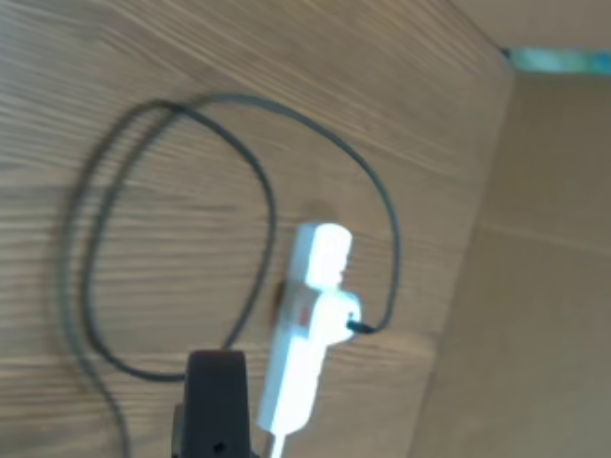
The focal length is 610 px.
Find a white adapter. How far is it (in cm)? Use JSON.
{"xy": [317, 309], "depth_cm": 53.0}
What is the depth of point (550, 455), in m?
0.782
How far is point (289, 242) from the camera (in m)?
0.559
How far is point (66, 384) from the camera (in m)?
0.420
